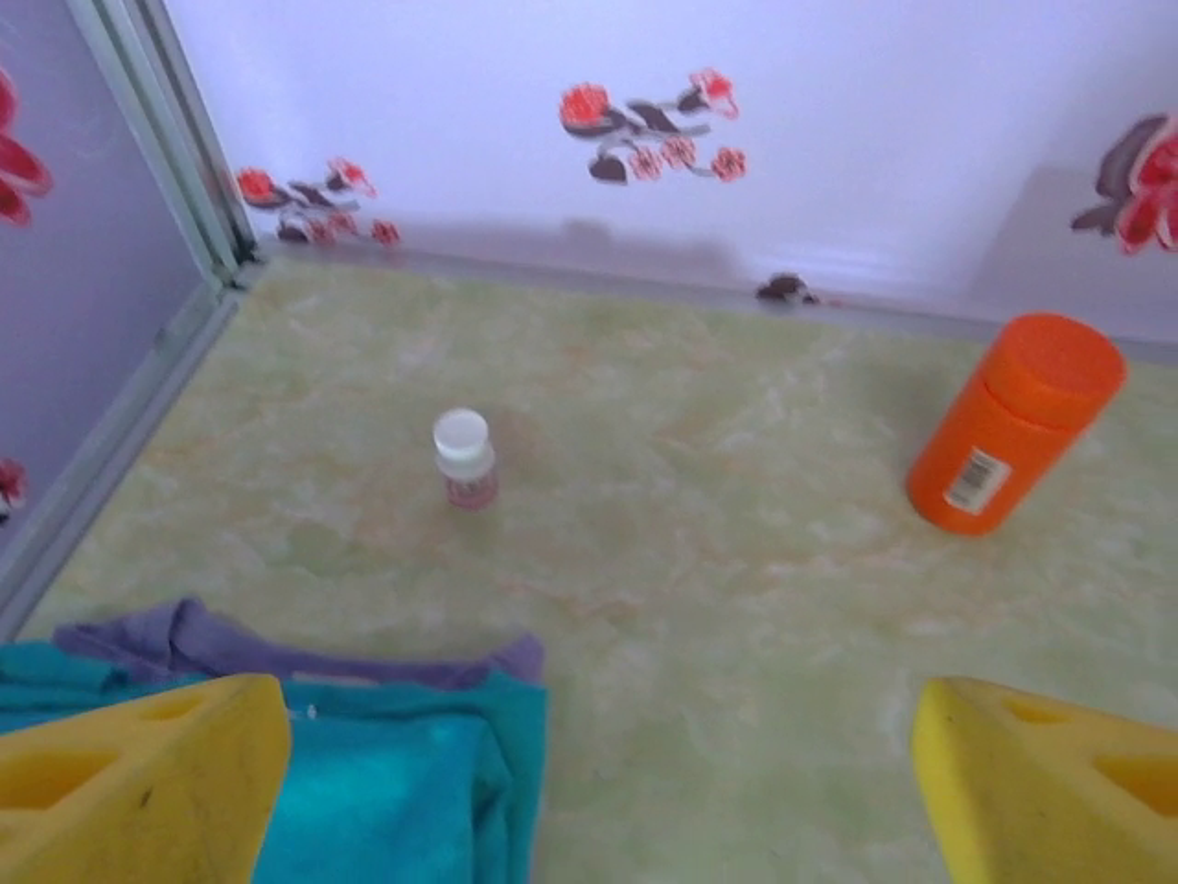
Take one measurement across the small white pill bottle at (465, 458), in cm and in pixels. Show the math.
Actual size ≈ 2.7 cm
Edges: (436, 463), (493, 455)
Size in pixels = √((493 - 436)² + (463 - 455)²) = 58 px
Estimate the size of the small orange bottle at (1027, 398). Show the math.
Actual size ≈ 11.6 cm
Edges: (926, 518), (1089, 325)
Size in pixels = √((1089 - 926)² + (518 - 325)²) = 253 px
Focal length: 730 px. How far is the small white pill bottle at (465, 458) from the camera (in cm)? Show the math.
Distance from the camera = focal length · actual size / size in pixels = 730 · 2.7 / 58 = 34.0 cm
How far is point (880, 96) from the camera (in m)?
0.396
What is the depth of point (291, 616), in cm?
33.3
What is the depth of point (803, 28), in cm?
37.6
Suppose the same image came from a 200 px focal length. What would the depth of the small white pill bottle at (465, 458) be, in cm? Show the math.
Distance from the camera = focal length · actual size / size in pixels = 200 · 2.7 / 58 = 9.3 cm
